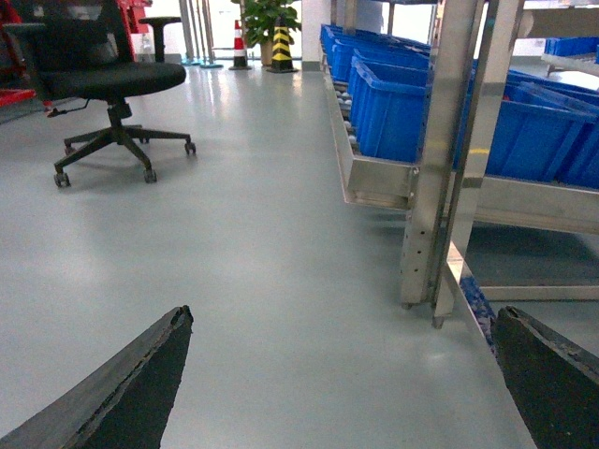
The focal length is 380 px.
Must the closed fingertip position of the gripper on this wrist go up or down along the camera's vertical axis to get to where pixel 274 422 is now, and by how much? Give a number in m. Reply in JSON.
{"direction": "down", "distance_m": 0.322}

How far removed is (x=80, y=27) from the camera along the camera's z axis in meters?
1.567

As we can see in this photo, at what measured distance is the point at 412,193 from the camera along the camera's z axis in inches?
30.40

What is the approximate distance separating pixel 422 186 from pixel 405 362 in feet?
1.206

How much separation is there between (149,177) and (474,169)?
1.342 metres

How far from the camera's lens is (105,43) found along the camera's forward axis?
5.452ft

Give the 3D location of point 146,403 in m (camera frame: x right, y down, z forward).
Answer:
(-0.035, 0.038, 0.080)

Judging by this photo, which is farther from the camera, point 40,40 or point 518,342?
point 40,40

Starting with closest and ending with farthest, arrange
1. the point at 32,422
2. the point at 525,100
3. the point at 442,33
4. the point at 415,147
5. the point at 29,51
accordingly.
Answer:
1. the point at 32,422
2. the point at 442,33
3. the point at 415,147
4. the point at 525,100
5. the point at 29,51

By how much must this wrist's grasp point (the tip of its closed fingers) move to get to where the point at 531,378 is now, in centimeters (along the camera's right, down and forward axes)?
(4.2, 1.1, -1.8)

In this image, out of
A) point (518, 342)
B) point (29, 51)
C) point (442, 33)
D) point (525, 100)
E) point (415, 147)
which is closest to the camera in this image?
point (518, 342)

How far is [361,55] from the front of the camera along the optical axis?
1364 millimetres

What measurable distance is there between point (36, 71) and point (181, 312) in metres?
1.730

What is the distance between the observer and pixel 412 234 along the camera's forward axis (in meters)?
0.793

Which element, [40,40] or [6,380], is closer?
[6,380]

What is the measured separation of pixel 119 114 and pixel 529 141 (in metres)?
1.592

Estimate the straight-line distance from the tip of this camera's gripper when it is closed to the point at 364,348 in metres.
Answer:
0.755

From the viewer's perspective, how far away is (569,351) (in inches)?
3.02

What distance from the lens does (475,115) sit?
0.618 meters

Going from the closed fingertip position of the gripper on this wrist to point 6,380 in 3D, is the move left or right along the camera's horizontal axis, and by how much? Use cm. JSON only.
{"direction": "left", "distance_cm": 61.4}

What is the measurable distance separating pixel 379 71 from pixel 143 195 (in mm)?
1010

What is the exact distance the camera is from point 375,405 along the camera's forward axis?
693 mm

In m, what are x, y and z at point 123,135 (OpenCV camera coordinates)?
(-0.835, -0.436, 1.675)

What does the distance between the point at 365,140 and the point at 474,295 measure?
397 millimetres

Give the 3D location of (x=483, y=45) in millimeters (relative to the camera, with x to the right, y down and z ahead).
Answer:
(278, -294, 582)

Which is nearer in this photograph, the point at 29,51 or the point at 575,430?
the point at 575,430

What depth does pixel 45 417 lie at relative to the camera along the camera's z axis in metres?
0.065
